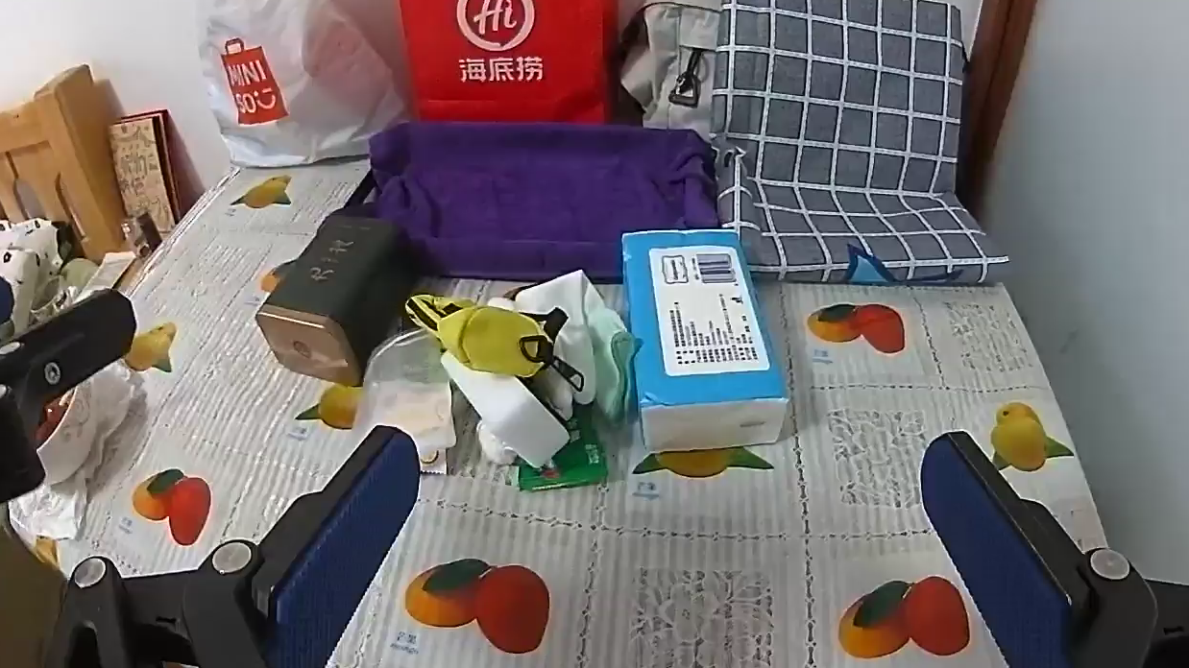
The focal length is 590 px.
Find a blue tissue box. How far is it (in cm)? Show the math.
Pixel: (709, 379)
Opposite edges: (639, 344), (766, 331)
Span in pixels = sqrt((766 - 639)^2 + (344 - 331)^2) = 128 px
Real span: about 8.1 cm
Distance from the camera = focal length * real span / span in pixels = 590 * 8.1 / 128 = 37.3 cm
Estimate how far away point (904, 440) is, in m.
0.380
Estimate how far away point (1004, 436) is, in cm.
37.8
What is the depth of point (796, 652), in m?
0.268
